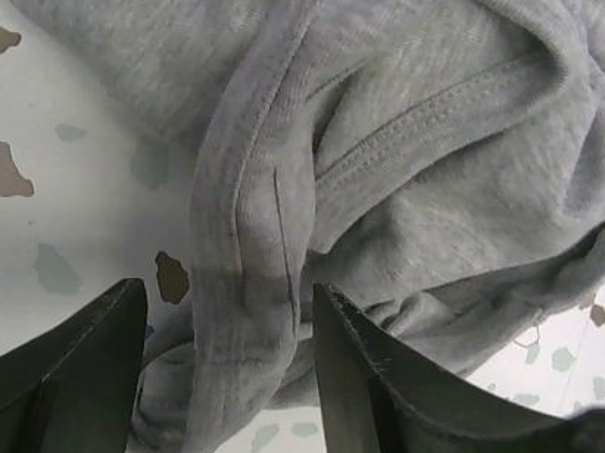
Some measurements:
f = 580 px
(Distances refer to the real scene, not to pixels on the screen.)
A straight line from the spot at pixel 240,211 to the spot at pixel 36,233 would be 7.5 cm long.
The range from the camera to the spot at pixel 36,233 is 16.8 cm.
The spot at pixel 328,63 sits 11.1 cm from the camera.
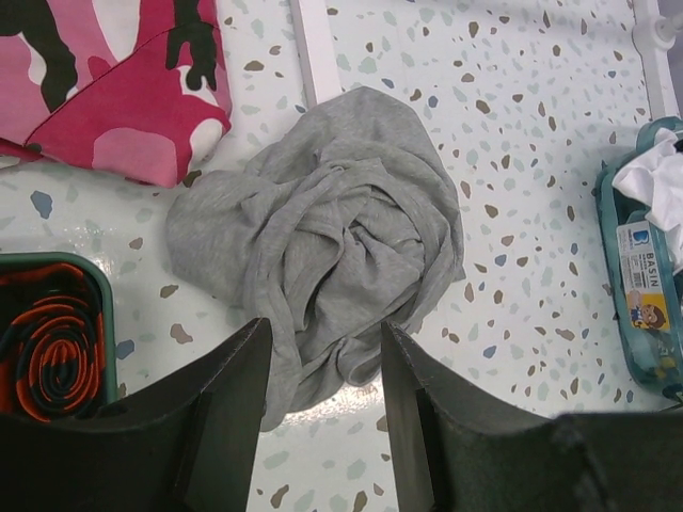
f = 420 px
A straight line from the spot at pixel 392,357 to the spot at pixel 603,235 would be 52.8 cm long.
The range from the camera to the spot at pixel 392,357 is 11.4 cm.
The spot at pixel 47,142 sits 28.4 cm from the camera.
